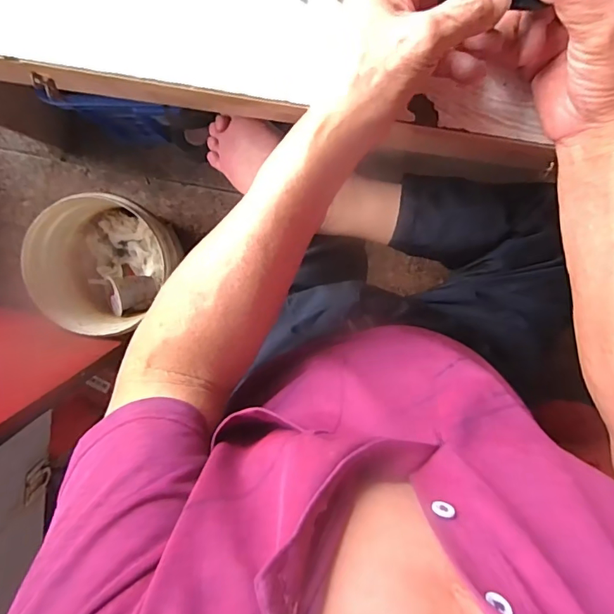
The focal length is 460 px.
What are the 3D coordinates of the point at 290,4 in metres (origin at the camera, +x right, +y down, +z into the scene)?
(-0.012, -0.217, 0.332)

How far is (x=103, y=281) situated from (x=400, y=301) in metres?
0.775

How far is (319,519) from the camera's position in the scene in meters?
0.218

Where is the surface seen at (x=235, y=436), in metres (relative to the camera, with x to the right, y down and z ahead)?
(-0.052, 0.095, 0.338)

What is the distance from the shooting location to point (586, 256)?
32.1 cm

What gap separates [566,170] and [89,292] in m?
0.943

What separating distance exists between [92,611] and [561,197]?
370 millimetres

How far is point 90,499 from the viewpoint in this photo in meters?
0.255

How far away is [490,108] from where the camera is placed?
1.138 feet

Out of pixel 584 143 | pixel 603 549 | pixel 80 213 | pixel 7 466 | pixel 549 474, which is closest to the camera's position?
pixel 603 549

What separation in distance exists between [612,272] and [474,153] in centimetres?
26.8

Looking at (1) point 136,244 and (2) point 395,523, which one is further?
(1) point 136,244

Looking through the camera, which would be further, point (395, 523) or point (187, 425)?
point (187, 425)

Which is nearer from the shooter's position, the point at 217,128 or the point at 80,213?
the point at 217,128

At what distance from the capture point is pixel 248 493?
26.2 centimetres

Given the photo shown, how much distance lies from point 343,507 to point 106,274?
36.39 inches

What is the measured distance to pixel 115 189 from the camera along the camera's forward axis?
1093 mm

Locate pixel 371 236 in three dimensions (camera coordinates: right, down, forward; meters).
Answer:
(0.076, -0.083, 0.542)

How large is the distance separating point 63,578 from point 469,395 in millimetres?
272

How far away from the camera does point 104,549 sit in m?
0.227

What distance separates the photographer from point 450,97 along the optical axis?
1.132ft

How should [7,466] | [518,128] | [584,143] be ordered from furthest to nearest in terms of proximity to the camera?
[7,466] → [518,128] → [584,143]

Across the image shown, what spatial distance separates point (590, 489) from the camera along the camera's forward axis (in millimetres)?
266
